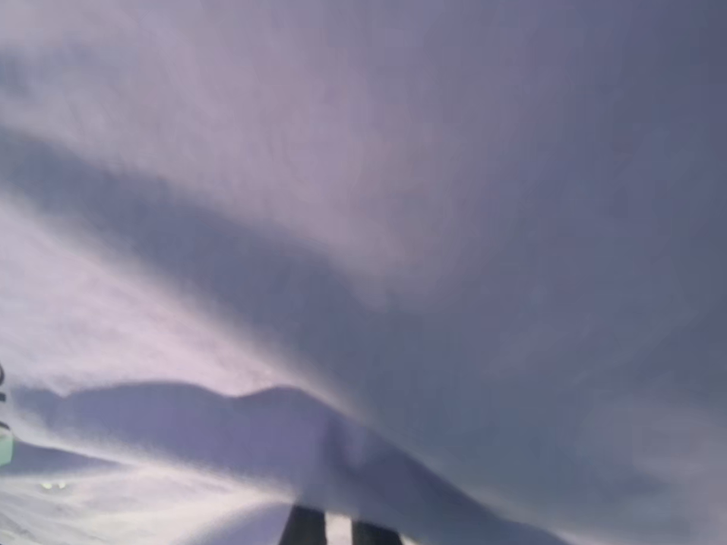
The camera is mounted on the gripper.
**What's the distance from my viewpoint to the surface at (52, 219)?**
I'd say 0.056 m.

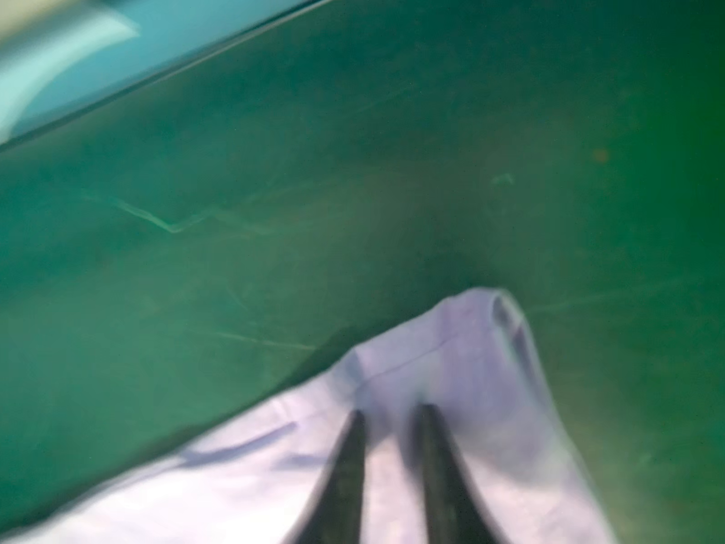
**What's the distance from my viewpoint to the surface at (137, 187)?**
I'd say 0.120 m.

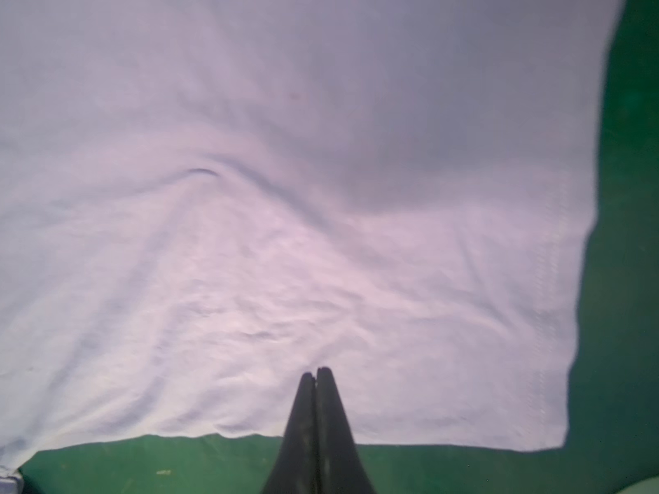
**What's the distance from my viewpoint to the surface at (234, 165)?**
I'd say 0.133 m.

